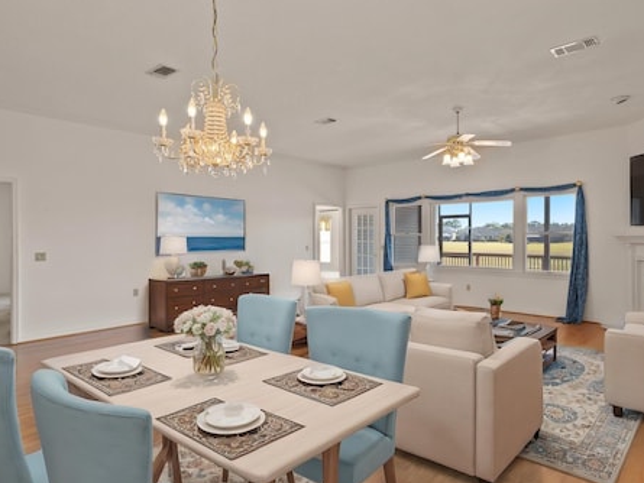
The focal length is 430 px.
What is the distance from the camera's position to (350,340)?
7.31 feet

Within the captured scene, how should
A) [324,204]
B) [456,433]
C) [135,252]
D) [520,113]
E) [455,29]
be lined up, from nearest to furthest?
[456,433] < [455,29] < [520,113] < [135,252] < [324,204]

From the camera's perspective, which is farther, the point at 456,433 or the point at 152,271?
the point at 152,271

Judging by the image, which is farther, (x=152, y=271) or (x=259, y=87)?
(x=152, y=271)

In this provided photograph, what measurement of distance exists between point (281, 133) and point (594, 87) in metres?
3.98

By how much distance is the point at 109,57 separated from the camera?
3705 millimetres

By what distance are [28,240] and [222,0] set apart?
166 inches

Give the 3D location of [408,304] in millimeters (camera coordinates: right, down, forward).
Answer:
(1186, 850, 5799)

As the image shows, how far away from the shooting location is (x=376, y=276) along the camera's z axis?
6.08 m

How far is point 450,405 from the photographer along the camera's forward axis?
2370 millimetres

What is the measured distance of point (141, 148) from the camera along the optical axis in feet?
20.9

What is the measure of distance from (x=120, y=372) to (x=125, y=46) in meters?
2.75

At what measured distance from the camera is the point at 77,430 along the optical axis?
3.42 feet

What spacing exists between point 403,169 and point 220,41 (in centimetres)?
566

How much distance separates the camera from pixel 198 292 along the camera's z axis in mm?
6342

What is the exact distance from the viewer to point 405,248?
862 centimetres

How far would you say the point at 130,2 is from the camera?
284cm

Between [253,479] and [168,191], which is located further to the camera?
[168,191]

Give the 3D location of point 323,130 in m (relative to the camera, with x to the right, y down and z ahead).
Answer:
(0.03, -1.61, 6.17)

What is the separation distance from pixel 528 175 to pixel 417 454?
5.59 metres

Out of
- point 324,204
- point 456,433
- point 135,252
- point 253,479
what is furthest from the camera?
point 324,204

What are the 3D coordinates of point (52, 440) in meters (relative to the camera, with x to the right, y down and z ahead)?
(-0.66, 0.49, 1.11)

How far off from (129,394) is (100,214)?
494 centimetres
